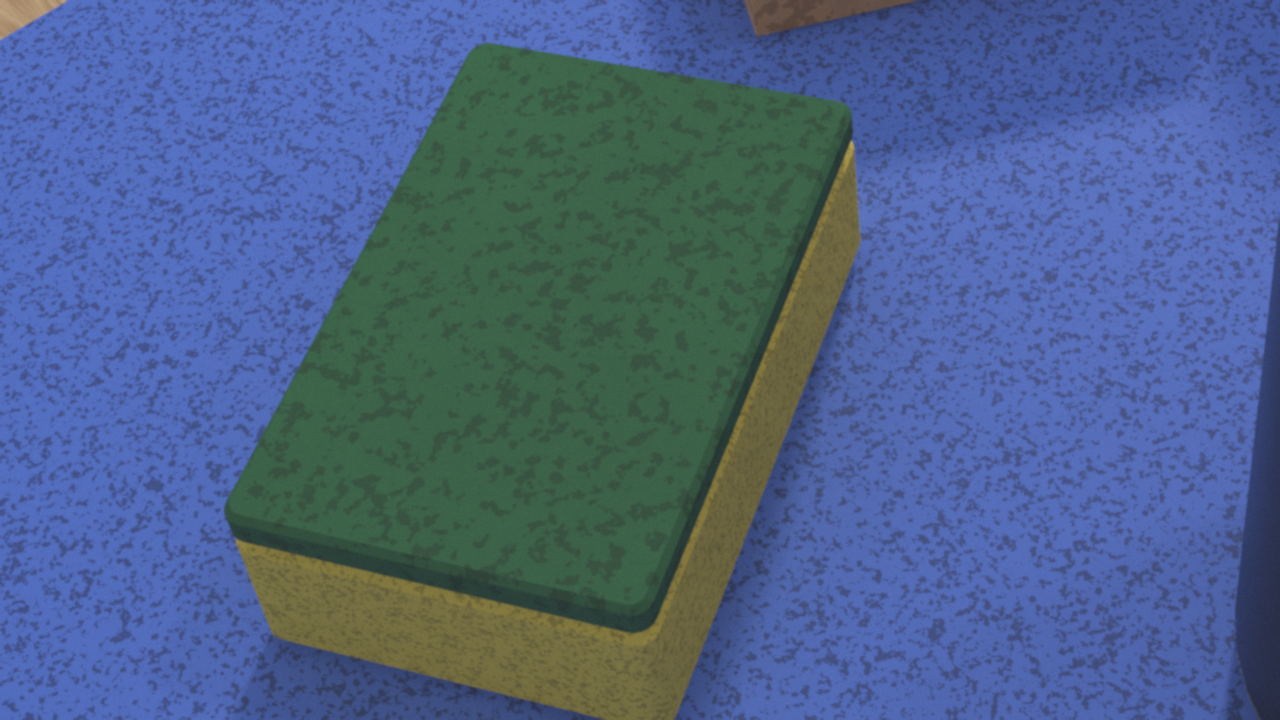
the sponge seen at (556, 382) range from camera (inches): 14.0
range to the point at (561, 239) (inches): 14.6
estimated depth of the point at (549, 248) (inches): 14.6
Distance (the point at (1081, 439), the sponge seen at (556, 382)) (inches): 3.1
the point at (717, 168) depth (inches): 14.9
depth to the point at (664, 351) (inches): 14.0
